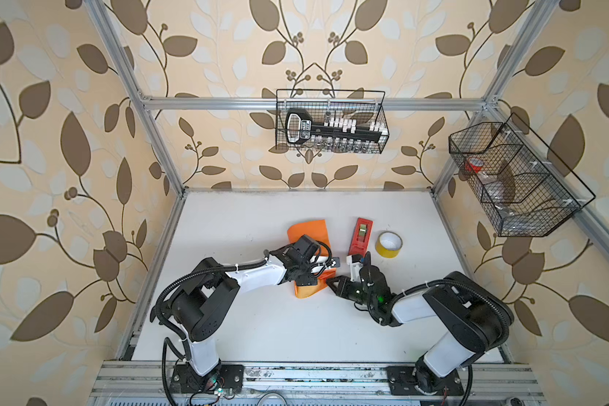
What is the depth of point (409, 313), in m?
0.628
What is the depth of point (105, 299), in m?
0.792
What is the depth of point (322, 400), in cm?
72.6
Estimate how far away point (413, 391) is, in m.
0.732
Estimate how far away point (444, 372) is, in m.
0.611
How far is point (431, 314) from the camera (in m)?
0.560
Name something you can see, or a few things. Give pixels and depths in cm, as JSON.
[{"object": "aluminium front rail", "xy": [114, 379], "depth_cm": 77.1}, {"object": "red capped item in basket", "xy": [471, 163], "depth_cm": 88.3}, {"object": "black socket tool set", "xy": [334, 133], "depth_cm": 85.7}, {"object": "yellow tape roll", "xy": [388, 244], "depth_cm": 103.1}, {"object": "red handled ratchet wrench", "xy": [516, 403], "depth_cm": 70.7}]
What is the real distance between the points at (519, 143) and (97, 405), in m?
1.377
